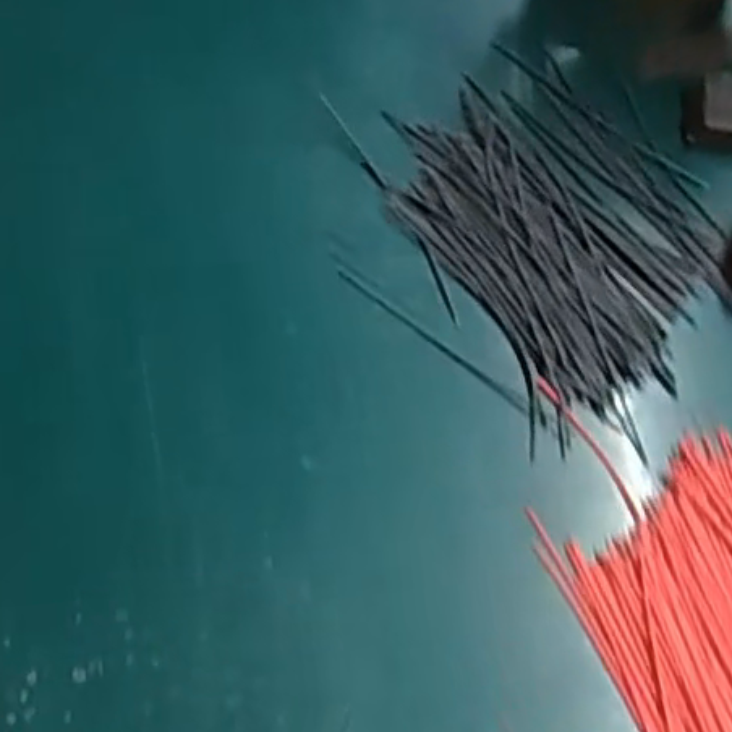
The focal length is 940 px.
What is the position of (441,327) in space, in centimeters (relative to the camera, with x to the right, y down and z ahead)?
(2.9, -1.5, 38.0)

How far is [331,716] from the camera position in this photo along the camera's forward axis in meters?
0.322

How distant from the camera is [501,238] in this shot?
39.1 centimetres

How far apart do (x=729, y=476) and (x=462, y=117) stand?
7.30 inches

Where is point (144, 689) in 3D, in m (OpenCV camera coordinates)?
(-0.078, 0.113, 0.320)

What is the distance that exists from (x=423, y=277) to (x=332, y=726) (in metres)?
0.178

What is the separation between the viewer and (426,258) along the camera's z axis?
0.393 metres

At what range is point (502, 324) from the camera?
38.1cm

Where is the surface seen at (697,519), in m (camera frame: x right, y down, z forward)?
(0.119, 0.056, 0.352)

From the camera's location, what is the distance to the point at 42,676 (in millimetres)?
318

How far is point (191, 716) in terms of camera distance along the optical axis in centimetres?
31.8

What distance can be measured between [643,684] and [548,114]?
23.9cm

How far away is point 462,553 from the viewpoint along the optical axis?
347mm

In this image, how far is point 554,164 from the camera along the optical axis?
41.0cm

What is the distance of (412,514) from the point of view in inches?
13.87
